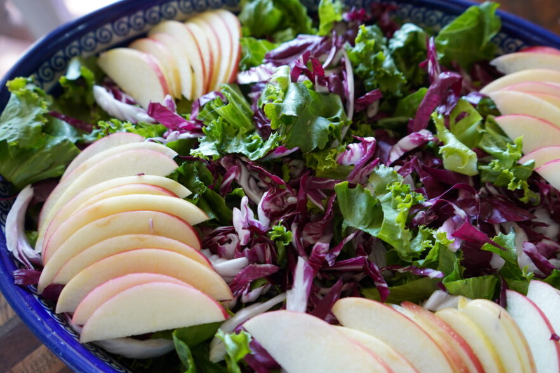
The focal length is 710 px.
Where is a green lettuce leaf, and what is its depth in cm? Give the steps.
Pixel: (232, 128)
Edge pixels: (207, 104), (260, 157)
Span in pixels = √((260 − 207)² + (157 − 104)²) = 75 px
Physical span ≈ 3.9 cm
Distance from the camera = focal length × physical span / span in pixels = 710 × 3.9 / 75 = 36.9 cm
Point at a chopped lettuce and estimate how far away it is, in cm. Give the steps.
Pixel: (469, 37)
Edge pixels: (441, 64), (498, 6)
Span in pixels = √((498 − 441)² + (64 − 6)²) = 81 px
Physical span ≈ 5.1 cm
Distance from the camera = focal length × physical span / span in pixels = 710 × 5.1 / 81 = 44.7 cm
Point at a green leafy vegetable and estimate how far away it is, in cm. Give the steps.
Pixel: (376, 63)
Edge pixels: (359, 27), (395, 96)
Span in pixels = √((395 − 359)² + (96 − 27)²) = 78 px
Physical span ≈ 4.5 cm
Distance from the camera = focal length × physical span / span in pixels = 710 × 4.5 / 78 = 41.0 cm
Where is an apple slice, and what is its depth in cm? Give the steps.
Pixel: (142, 264)
Edge pixels: (65, 284), (220, 276)
Span in pixels = √((220 − 65)² + (284 − 276)²) = 155 px
Physical span ≈ 7.3 cm
Distance from the camera = focal length × physical span / span in pixels = 710 × 7.3 / 155 = 33.4 cm
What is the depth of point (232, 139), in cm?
37.0
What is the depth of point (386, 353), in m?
0.316
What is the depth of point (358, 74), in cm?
40.9
